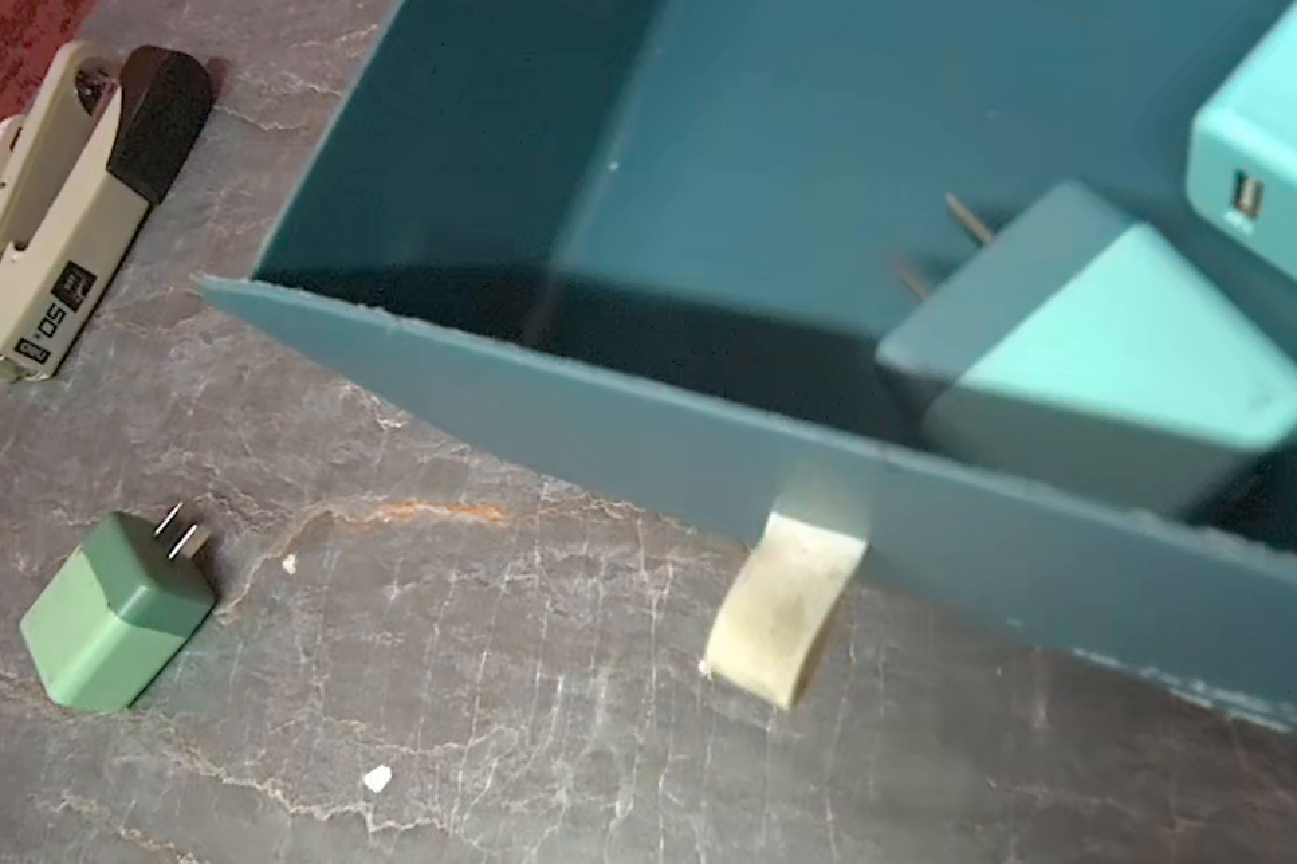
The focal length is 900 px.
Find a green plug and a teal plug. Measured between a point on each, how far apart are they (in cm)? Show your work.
Green plug: at (122, 607), depth ≈ 27.8 cm
Teal plug: at (1080, 366), depth ≈ 12.3 cm
Offset in the image plane ≈ 24.6 cm
Depth offset = 27.8 - 12.3 = 15.5 cm
Distance = sqrt(offset in the image plane^2 + depth offset^2) = sqrt(24.6^2 + 15.5^2) = 29.1 cm
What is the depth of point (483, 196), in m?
0.17
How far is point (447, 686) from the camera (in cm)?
25.9
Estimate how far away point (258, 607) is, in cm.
29.4
